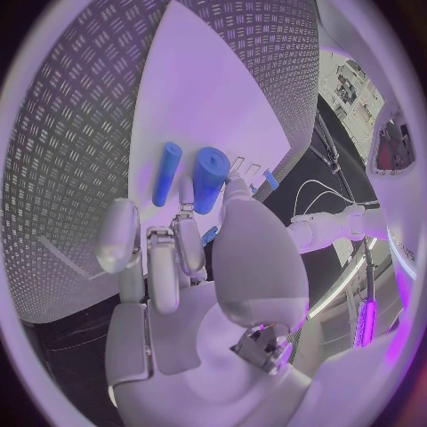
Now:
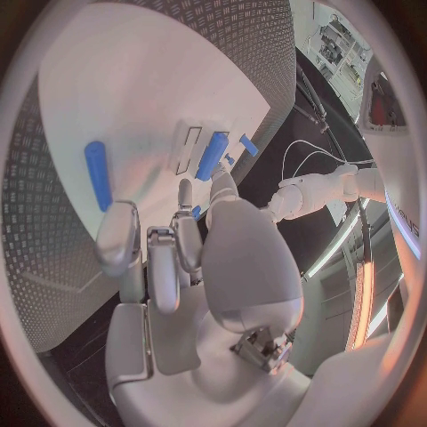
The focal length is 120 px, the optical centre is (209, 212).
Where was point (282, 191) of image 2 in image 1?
[293, 226]
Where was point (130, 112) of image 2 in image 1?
[204, 130]
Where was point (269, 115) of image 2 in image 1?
[289, 154]
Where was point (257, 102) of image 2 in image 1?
[282, 143]
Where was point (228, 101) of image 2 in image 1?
[263, 140]
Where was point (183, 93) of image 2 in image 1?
[239, 128]
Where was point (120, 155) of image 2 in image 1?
[184, 161]
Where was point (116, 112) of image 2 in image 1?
[196, 125]
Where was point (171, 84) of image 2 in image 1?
[234, 119]
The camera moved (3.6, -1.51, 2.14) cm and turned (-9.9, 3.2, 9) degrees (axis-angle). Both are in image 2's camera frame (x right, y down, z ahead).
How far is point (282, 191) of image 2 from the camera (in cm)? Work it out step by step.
Match in image 1: (293, 226)
Lens distortion: too large to triangulate
Estimated depth ≈ 35.1 cm
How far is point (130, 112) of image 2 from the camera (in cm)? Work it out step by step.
Match in image 1: (204, 130)
Lens distortion: too large to triangulate
Estimated depth ≈ 6.2 cm
